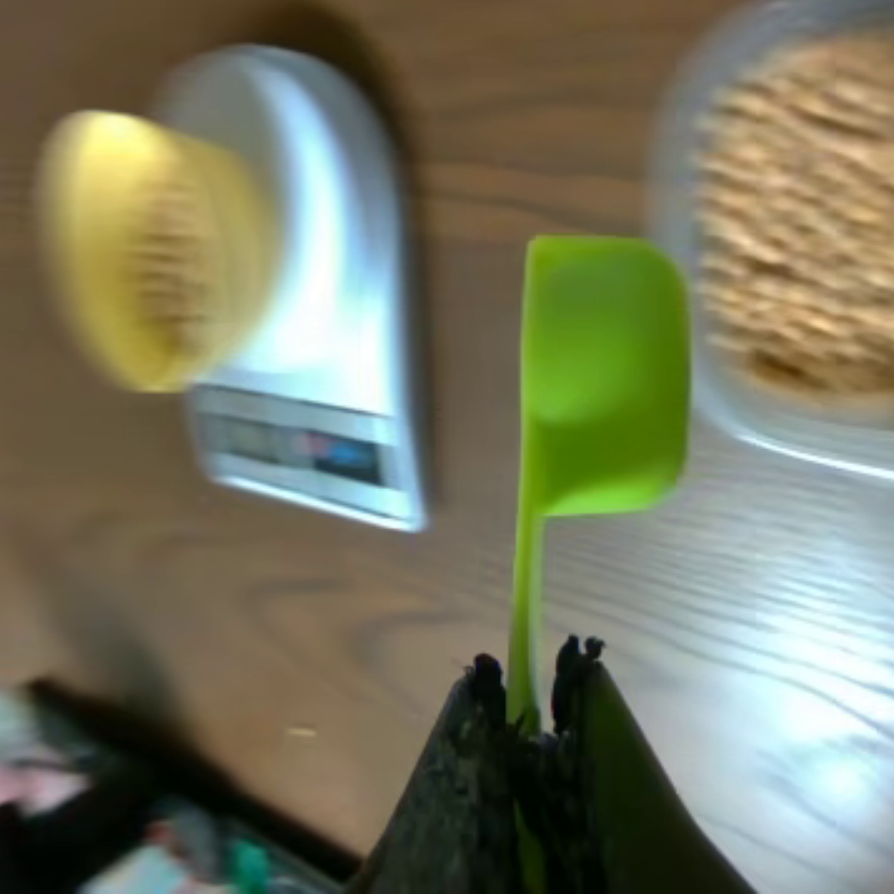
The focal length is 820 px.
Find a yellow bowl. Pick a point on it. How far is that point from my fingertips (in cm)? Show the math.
Where the fingertips would meet: pixel (506, 737), depth ≈ 9.5 cm
Yellow bowl: pixel (151, 204), depth ≈ 38.4 cm
Forward = object depth − fingertip depth = 38.4 − 9.5 = 28.9 cm
Right of the fingertips ≈ -16.9 cm
Down from the fingertips ≈ -14.6 cm
Straight-line distance = √(forward² + right² + down²) = √(28.9² + (-16.9)² + (-14.6)²) = 36.5 cm
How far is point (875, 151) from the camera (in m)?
0.20
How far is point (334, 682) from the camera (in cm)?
48.1
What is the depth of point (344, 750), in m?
0.49
